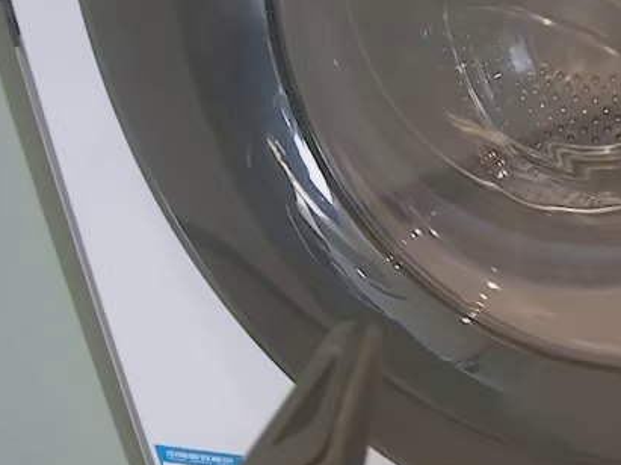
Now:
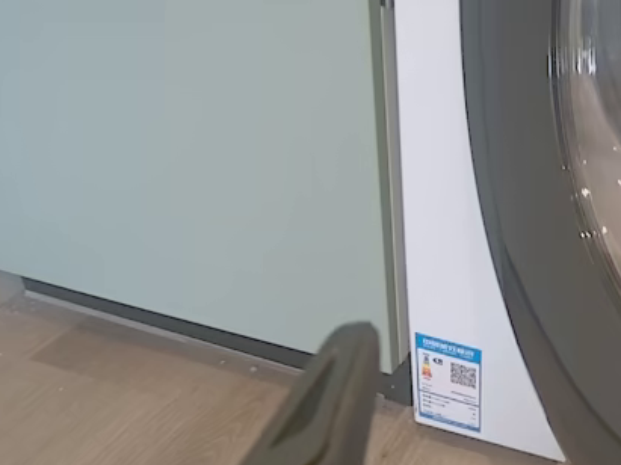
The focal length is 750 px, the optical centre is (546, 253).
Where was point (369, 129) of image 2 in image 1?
[34, 207]
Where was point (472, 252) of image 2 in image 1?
[204, 344]
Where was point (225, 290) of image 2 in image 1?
out of view
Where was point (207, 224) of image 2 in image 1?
out of view
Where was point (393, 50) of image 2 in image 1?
[43, 104]
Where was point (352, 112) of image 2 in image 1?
[7, 188]
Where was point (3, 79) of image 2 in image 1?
out of view
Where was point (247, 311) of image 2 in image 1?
out of view
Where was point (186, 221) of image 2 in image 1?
out of view
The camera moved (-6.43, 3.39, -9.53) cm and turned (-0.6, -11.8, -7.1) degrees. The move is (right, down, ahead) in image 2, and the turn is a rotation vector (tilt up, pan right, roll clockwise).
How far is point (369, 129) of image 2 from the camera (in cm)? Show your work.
Match in image 1: (34, 207)
Lens distortion: too large to triangulate
Depth by eye ≈ 59.2 cm
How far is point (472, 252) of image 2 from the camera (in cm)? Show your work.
Match in image 1: (204, 344)
Lens distortion: small
Without the rotation = (204, 344) rotated by (0.6, 11.8, 7.1) degrees = (369, 299)
Shift in x = 369 - 472 = -103 px
Pixels from centre = 369 - 546 = -177 px
Depth = (focal length · move right - pixels from centre · move ahead) / shift = (750 · (-6.43) - (-177) · (-9.53)) / (-103) = (-4822.5 - 1686.81) / (-103) = -6509.31 / (-103) = 63.2 cm
